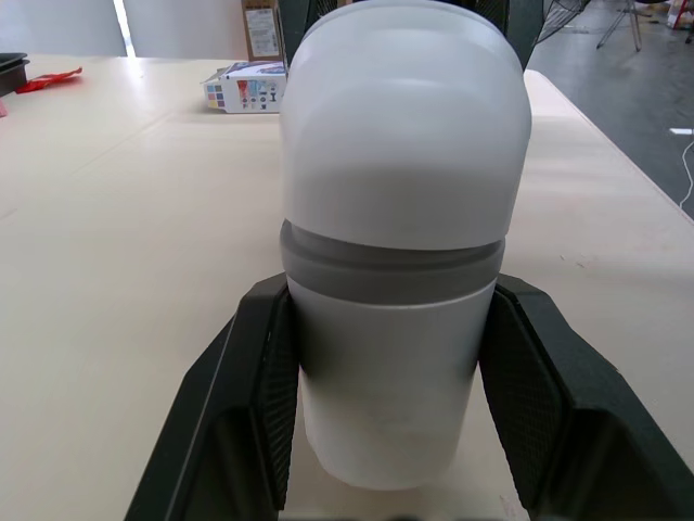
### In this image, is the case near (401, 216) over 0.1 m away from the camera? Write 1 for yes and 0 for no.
0

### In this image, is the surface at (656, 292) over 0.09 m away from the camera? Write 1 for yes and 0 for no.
1

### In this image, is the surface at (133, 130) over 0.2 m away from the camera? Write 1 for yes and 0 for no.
1

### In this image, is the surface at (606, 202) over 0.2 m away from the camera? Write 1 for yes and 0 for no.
1

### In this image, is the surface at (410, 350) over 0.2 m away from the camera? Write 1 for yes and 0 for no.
0

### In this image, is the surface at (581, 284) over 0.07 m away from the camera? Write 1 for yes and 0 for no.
1

